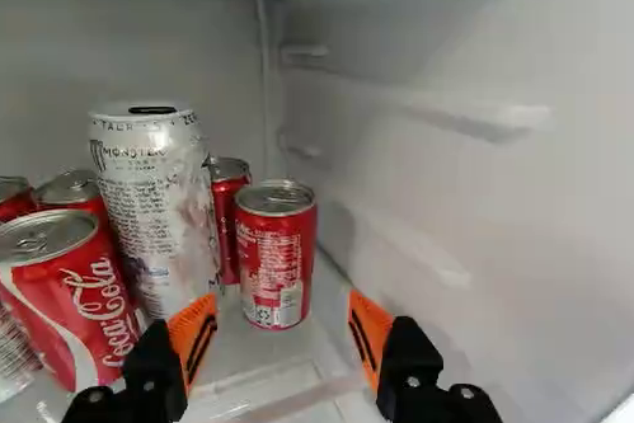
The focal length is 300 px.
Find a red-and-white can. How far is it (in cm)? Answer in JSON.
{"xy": [275, 207], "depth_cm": 19.4}
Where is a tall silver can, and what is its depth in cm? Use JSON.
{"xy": [148, 146], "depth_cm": 15.8}
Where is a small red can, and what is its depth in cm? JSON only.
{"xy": [4, 198], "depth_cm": 17.4}
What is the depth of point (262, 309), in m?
0.224
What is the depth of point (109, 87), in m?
0.301
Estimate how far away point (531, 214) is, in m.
0.134
